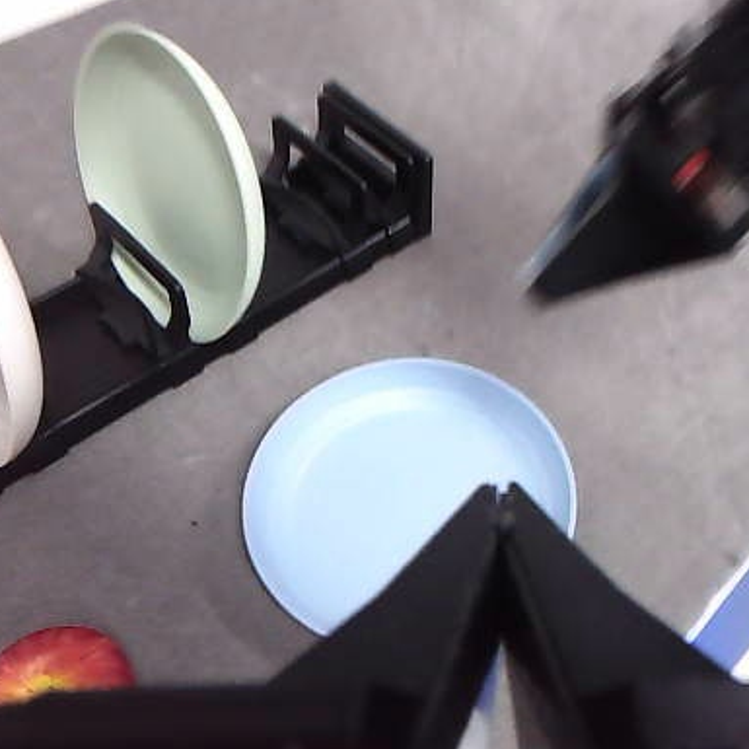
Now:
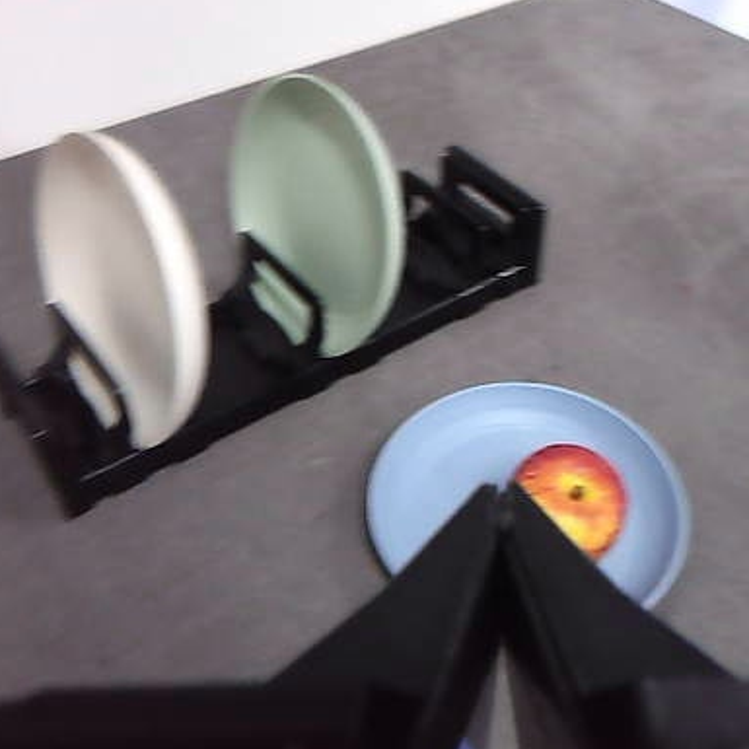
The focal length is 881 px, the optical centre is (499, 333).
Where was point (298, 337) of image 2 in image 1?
[164, 318]
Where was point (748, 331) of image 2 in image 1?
[648, 279]
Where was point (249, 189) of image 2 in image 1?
[93, 154]
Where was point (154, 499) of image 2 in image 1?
[12, 514]
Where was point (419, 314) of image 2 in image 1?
[297, 283]
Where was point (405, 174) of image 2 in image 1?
[277, 121]
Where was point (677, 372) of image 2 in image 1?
[575, 331]
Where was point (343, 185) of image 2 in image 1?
[192, 154]
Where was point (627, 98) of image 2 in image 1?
[528, 3]
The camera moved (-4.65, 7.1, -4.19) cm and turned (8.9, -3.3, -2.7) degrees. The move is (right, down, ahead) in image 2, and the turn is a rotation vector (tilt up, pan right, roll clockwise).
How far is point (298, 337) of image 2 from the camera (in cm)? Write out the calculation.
Same point in image 1: (164, 318)
Lens distortion: small
Without the rotation = (164, 318) rotated by (-8.9, 3.3, 2.7) degrees = (216, 440)
Shift in y = 440 - 337 = 103 px
Pixels from centre = 440 - 333 = 107 px
Depth = (focal length * move down - pixels from centre * move ahead) / shift = (881 * 7.1 - 107 * (-4.19)) / 103 = (6255.1 - (-448.33)) / 103 = 6703.43 / 103 = 65.1 cm
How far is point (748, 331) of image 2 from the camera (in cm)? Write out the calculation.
Same point in image 1: (648, 279)
Lens distortion: small
Without the rotation = (648, 279) rotated by (-8.9, 3.3, 2.7) degrees = (701, 425)
Shift in y = 425 - 331 = 94 px
Pixels from centre = 425 - 333 = 92 px
Depth = (focal length * move down - pixels from centre * move ahead) / shift = (881 * 7.1 - 92 * (-4.19)) / 94 = (6255.1 - (-385.48)) / 94 = 6640.58 / 94 = 70.6 cm
